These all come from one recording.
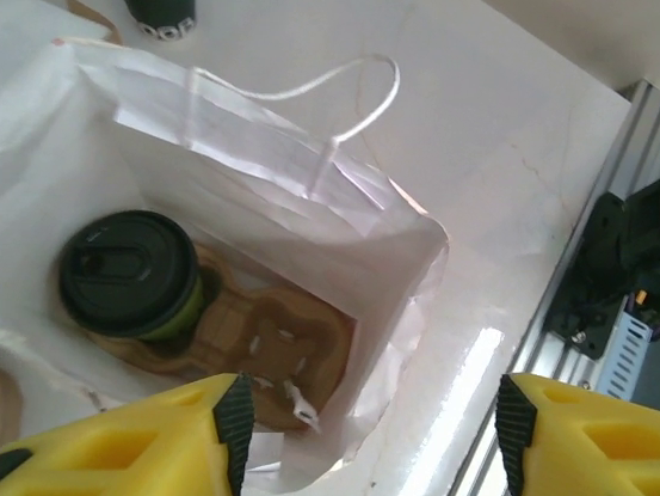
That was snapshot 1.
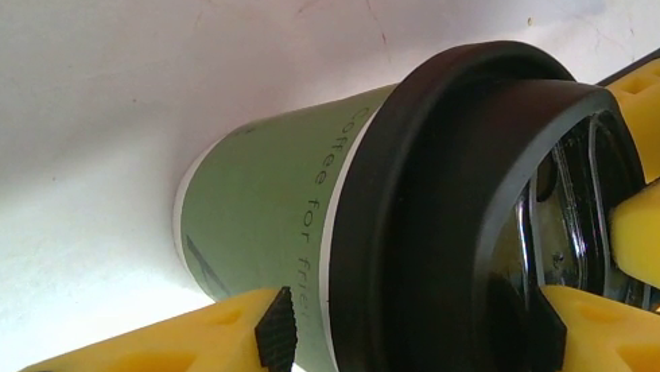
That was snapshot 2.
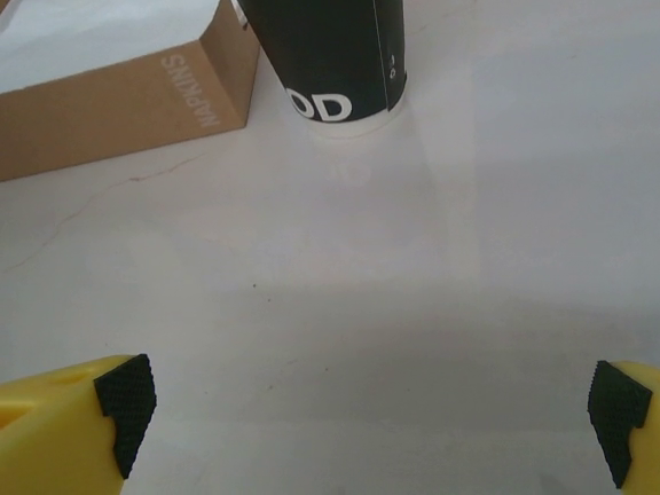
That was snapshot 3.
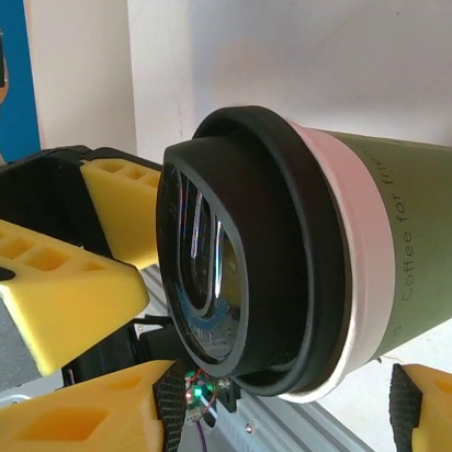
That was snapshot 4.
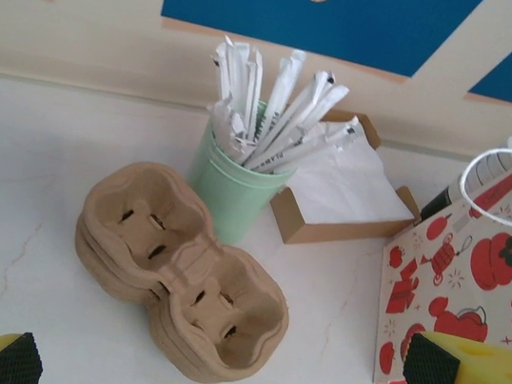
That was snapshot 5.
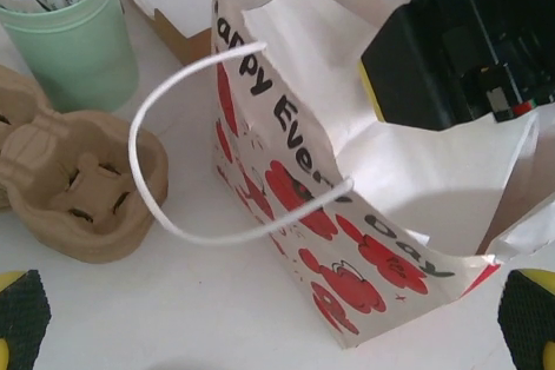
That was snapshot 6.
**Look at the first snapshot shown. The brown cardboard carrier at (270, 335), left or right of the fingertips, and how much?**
left by 9 cm

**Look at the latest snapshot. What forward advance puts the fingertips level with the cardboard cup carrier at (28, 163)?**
around 23 cm

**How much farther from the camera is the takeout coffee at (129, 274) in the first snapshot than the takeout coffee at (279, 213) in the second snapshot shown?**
20 cm

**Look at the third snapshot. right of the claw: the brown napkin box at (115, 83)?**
no

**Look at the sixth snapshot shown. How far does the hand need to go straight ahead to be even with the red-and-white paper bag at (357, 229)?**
around 12 cm

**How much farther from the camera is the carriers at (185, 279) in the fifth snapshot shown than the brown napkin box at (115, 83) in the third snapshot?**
8 cm

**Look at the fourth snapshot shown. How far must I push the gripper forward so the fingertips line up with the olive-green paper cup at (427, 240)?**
around 3 cm

